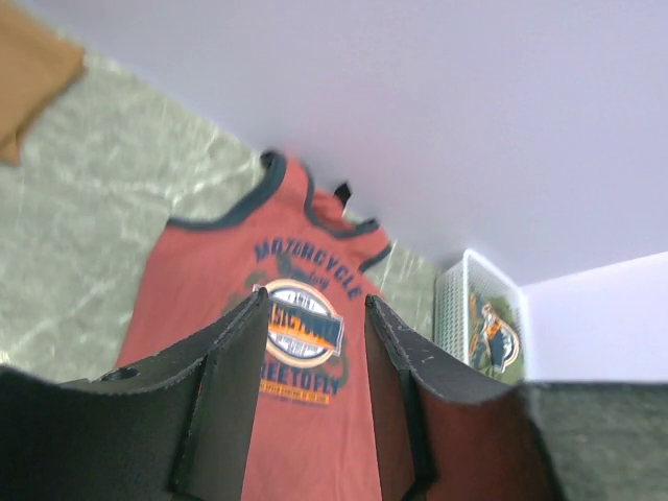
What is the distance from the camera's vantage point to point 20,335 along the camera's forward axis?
0.41 metres

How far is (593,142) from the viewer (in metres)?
0.59

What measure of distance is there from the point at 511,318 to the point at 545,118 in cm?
54.0

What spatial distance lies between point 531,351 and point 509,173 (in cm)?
47.0

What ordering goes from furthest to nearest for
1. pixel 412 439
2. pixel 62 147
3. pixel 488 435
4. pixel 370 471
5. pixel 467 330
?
pixel 467 330, pixel 370 471, pixel 62 147, pixel 412 439, pixel 488 435

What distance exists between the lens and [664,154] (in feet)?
1.97

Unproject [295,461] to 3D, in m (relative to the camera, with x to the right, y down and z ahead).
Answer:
(-0.051, 0.292, 0.569)

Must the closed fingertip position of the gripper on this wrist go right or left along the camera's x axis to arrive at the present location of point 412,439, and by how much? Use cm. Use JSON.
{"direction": "right", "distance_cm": 1.9}

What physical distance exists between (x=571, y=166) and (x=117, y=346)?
693 mm

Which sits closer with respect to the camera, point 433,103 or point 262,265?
point 433,103

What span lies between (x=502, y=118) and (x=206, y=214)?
446 millimetres

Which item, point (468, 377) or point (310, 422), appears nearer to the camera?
point (468, 377)

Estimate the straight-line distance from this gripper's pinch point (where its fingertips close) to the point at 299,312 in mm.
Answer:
511

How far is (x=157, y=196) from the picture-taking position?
0.55 meters

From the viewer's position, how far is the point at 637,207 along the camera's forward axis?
70.6 cm

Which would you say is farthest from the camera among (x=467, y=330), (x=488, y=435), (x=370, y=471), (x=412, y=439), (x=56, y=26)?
(x=467, y=330)

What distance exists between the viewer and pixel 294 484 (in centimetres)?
55.8

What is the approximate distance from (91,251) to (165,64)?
28.3 cm

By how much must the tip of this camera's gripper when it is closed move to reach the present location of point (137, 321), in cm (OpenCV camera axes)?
(-22.7, 6.4, 33.5)

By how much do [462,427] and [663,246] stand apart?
0.98 m

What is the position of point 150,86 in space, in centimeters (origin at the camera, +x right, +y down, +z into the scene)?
(-26.5, -24.4, 59.2)

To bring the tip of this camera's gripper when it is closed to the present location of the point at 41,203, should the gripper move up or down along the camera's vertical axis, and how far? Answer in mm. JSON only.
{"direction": "up", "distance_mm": 74}

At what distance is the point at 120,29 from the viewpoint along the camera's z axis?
53.0cm

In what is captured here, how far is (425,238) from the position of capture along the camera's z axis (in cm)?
87.4

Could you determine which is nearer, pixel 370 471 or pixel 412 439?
pixel 412 439

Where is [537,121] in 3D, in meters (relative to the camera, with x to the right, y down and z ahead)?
(0.291, -0.187, 0.576)

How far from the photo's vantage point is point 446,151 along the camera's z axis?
2.133ft
